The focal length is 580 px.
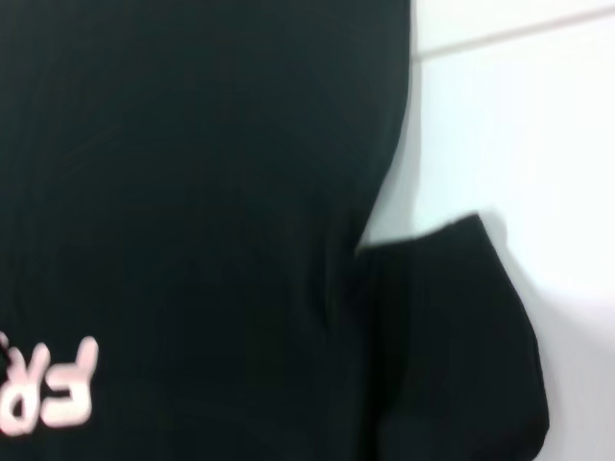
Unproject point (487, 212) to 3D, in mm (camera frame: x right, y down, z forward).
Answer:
(82, -9, 275)

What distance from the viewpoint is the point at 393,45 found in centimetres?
33.7

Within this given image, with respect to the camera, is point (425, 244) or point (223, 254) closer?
point (425, 244)

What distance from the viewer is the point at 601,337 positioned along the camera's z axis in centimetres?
23.6

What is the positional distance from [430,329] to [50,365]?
225mm

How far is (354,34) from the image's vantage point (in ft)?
1.155

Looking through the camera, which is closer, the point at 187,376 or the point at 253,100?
the point at 187,376

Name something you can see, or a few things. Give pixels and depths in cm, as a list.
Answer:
- shirt [192, 192]: 35.6 cm
- sleeve [452, 337]: 25.9 cm

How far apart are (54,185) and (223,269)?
164 mm

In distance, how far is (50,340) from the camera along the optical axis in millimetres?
353

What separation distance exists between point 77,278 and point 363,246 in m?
0.188

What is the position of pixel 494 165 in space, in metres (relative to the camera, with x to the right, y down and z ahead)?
(0.088, -0.032, 0.283)

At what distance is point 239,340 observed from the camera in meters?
0.302

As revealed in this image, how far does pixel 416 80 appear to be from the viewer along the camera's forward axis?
0.321m

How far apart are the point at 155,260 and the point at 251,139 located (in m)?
0.092

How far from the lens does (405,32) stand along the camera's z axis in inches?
13.27

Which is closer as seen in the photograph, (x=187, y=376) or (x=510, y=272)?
(x=510, y=272)

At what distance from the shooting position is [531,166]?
27.5 cm
